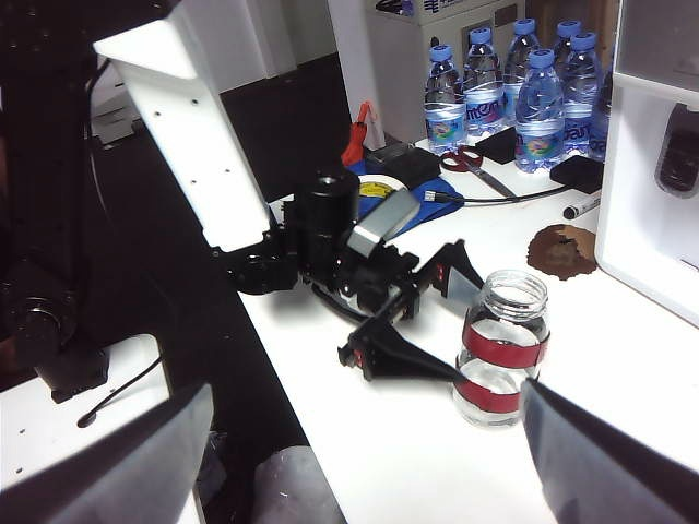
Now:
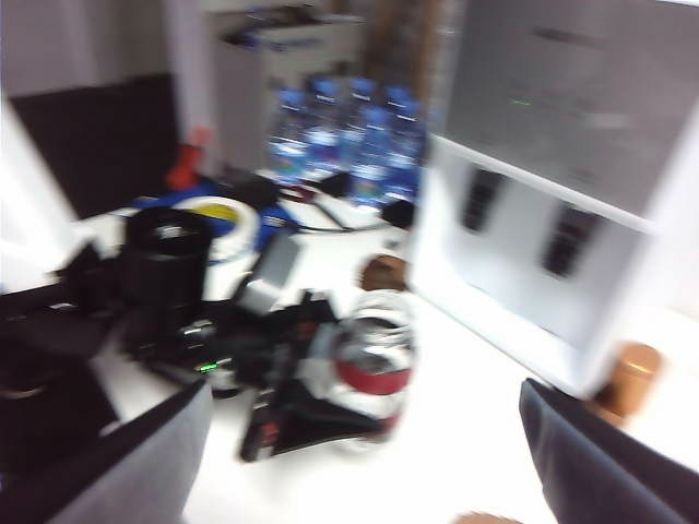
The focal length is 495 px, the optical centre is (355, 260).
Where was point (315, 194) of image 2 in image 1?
[479, 162]
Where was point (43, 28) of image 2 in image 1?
[224, 30]
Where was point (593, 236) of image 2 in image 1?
out of view
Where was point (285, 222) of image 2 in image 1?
[447, 196]
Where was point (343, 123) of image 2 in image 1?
[509, 76]
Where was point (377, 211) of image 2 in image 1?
[552, 173]
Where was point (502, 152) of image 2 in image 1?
out of view
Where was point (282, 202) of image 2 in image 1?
[444, 174]
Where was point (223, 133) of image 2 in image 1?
[385, 106]
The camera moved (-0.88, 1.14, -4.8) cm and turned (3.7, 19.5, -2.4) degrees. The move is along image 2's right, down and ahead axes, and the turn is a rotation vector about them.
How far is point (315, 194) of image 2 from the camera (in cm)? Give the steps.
Same point in image 1: (479, 162)
Lens distortion: small
With the camera's turn undone = (479, 162) rotated by (-3.7, -19.5, 2.4) degrees = (311, 199)
Disparity in y = 199 - 194 = 5 px, too small to triangulate
Estimated depth ~ 88.1 cm
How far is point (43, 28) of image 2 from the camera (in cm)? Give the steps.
Same point in image 1: (224, 30)
Lens distortion: small
With the camera's turn undone = (224, 30) rotated by (-3.7, -19.5, 2.4) degrees = (36, 25)
Disparity in x = 36 - 43 = -7 px, too small to triangulate
Estimated depth ~ 296.7 cm
